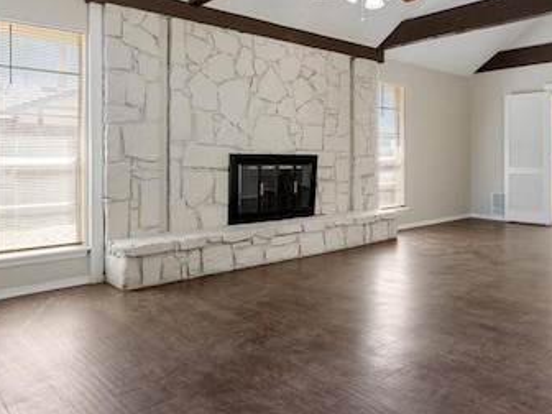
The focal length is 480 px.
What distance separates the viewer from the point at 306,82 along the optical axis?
6146 millimetres

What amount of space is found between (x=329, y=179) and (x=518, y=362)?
4134 mm

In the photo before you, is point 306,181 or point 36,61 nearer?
point 36,61

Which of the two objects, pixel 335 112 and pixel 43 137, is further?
pixel 335 112

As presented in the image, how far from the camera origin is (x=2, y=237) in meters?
4.67

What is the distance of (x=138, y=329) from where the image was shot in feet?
11.9

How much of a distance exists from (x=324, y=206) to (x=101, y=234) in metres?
2.71

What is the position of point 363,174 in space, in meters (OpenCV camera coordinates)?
(1.30, -0.47, 6.87)

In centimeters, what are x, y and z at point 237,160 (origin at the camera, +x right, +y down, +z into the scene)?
(-39, -54, 559)

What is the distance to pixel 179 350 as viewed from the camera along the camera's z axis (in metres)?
3.21

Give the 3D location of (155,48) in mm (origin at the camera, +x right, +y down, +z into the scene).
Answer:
(-1158, -1595, 4994)

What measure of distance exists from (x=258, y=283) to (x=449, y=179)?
483cm

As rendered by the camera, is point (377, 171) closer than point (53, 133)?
No

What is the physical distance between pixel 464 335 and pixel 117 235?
132 inches

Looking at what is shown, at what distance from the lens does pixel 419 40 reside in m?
6.24

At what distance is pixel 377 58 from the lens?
6.84 m

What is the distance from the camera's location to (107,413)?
252cm

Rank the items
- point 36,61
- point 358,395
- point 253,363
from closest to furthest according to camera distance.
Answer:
1. point 358,395
2. point 253,363
3. point 36,61

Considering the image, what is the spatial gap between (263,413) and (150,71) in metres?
3.66

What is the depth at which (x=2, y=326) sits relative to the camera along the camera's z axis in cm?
393

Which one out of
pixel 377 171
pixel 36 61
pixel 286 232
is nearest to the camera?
pixel 36 61

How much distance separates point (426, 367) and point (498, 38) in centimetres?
649

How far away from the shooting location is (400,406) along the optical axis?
2.29 meters
